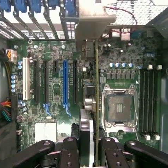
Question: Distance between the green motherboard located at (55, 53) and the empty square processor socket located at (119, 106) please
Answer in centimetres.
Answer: 17.8 centimetres

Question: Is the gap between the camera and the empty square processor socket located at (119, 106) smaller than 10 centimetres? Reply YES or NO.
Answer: NO

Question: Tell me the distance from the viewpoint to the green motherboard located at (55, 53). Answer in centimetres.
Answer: 28.9 centimetres

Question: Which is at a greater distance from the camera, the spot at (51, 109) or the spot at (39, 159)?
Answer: the spot at (51, 109)

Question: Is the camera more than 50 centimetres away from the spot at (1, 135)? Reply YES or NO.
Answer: NO

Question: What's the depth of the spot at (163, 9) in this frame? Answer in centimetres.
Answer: 20.0 centimetres

